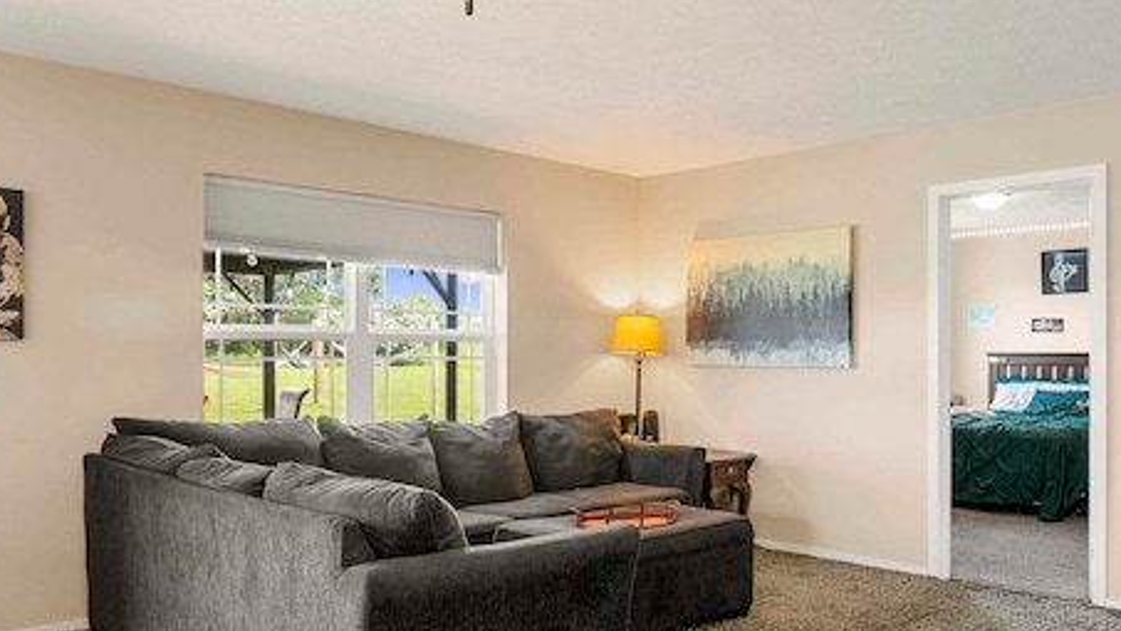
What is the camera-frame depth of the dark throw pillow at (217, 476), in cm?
305.7
